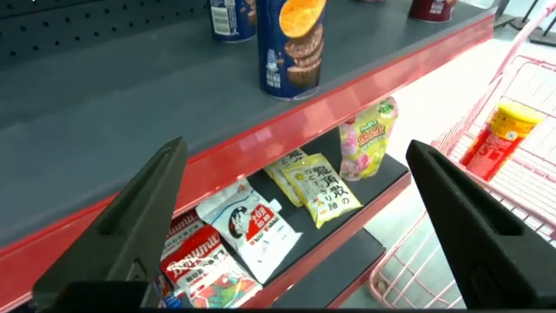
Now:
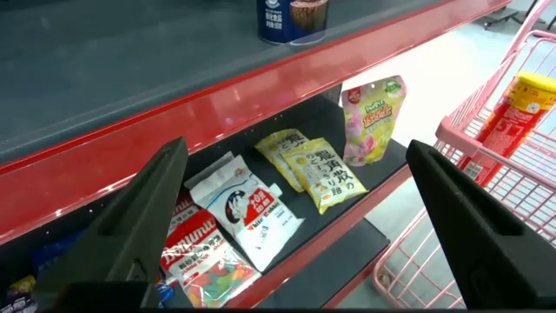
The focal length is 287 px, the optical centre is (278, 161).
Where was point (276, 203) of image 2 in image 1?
[276, 218]
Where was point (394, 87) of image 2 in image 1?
[387, 108]
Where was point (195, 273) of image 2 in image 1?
[201, 285]
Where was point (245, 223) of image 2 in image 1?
[247, 238]
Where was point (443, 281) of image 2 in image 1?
[436, 287]
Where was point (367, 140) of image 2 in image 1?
[362, 157]
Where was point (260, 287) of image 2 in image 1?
[261, 298]
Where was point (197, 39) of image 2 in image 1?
[208, 90]
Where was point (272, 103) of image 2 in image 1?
[273, 151]
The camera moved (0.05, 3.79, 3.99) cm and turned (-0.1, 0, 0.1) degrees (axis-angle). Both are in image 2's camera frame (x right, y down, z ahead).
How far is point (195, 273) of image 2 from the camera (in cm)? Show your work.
Same point in image 1: (201, 285)
Lens distortion: small
Without the rotation = (201, 285) rotated by (0.1, 0, -0.1) degrees = (201, 285)
Disparity in y = 285 - 273 = 12 px
Pixels from centre = 285 - 161 = 124 px
Depth = (focal length * move down - pixels from centre * move ahead) / disparity = (287 * 3.79 - 124 * 3.99) / 12 = (1087.73 - 494.76) / 12 = 592.97 / 12 = 49.4 cm
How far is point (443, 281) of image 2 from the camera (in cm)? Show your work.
Same point in image 1: (436, 287)
Lens distortion: small
Without the rotation = (436, 287) rotated by (0.1, 0, -0.1) degrees = (436, 286)
Disparity in x = 436 - 443 = -7 px, too small to triangulate
Depth ~ 100.6 cm
